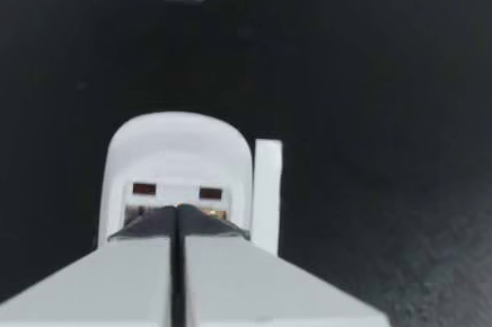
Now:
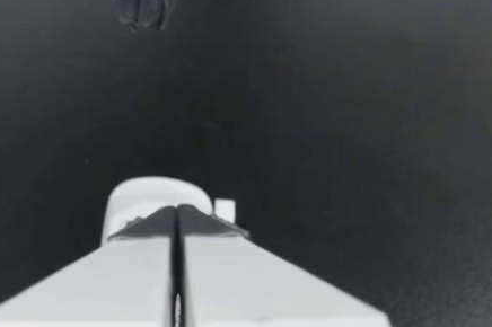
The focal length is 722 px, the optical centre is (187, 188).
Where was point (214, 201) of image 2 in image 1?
[254, 143]
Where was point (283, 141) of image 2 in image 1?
[345, 56]
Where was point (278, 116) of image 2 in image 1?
[337, 21]
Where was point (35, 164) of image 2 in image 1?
[10, 97]
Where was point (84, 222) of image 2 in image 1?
[78, 177]
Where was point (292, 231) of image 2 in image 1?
[359, 183]
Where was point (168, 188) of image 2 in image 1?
[190, 129]
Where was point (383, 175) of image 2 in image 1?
[481, 101]
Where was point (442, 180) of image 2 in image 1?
out of view
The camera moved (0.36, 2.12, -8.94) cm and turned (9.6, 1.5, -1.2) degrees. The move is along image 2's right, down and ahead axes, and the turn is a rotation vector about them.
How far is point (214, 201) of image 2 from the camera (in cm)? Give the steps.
Match in image 1: (254, 143)
Lens distortion: small
Corrected for the turn = (254, 143) rotated by (-9.6, -1.5, 1.2) degrees = (235, 266)
Parallax in y = 266 − 201 = 65 px
Pixels from centre = 266 − 188 = 78 px
Depth = (focal length × move down − pixels from centre × move ahead) / parallax = (722 × 2.12 − 78 × (-8.94)) / 65 = (1530.64 − (-697.32)) / 65 = 2227.96 / 65 = 34.3 cm
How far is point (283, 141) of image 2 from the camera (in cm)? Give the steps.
Match in image 1: (345, 56)
Lens distortion: small
Corrected for the turn = (345, 56) rotated by (-9.6, -1.5, 1.2) degrees = (324, 182)
Parallax in x = 324 − 283 = 41 px
Pixels from centre = 324 − 187 = 137 px
Depth = (focal length × move right − pixels from centre × move ahead) / parallax = (722 × 0.36 − 137 × (-8.94)) / 41 = (259.92 − (-1224.78)) / 41 = 1484.7 / 41 = 36.2 cm
